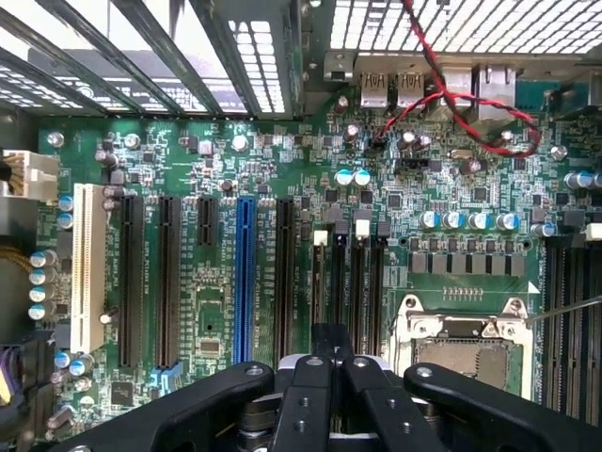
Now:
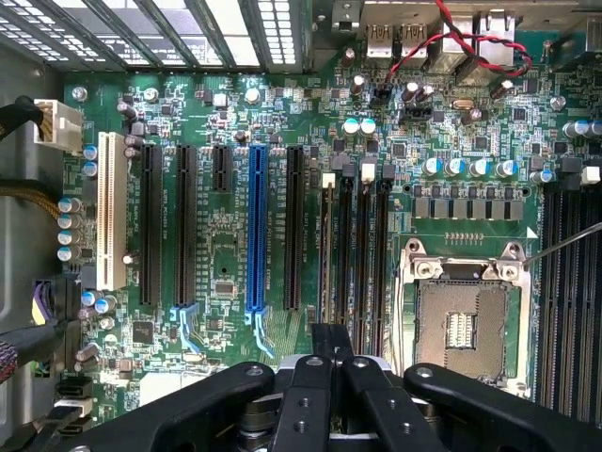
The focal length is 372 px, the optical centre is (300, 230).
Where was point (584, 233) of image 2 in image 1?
[588, 302]
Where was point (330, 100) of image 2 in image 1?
[322, 148]
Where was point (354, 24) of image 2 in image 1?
[347, 75]
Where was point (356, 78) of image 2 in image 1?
[350, 128]
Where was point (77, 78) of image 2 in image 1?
[53, 123]
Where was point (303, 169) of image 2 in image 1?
[293, 221]
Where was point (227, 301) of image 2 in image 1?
[212, 360]
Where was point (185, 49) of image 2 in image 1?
[165, 96]
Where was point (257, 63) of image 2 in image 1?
[244, 110]
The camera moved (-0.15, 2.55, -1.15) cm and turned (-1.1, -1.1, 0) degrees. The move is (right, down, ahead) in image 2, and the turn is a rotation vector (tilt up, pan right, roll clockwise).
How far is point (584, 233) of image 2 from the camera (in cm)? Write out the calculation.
Same point in image 1: (588, 302)
Lens distortion: small
Without the rotation = (588, 302) rotated by (1.1, 1.1, 0) degrees = (599, 296)
Shift in y = 296 - 233 = 63 px
Pixels from centre = 296 - 230 = 66 px
Depth = (focal length × move down - pixels from centre × move ahead) / shift = (372 × 2.55 - 66 × (-1.15)) / 63 = (948.6 - (-75.9)) / 63 = 1024.5 / 63 = 16.3 cm
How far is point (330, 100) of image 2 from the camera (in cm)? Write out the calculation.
Same point in image 1: (322, 148)
Lens distortion: small
Without the rotation = (322, 148) rotated by (1.1, 1.1, 0) degrees = (329, 140)
Shift in y = 140 - 100 = 40 px
Pixels from centre = 140 - 230 = -90 px
Depth = (focal length × move down - pixels from centre × move ahead) / shift = (372 × 2.55 - (-90) × (-1.15)) / 40 = (948.6 - 103.5) / 40 = 845.1 / 40 = 21.1 cm
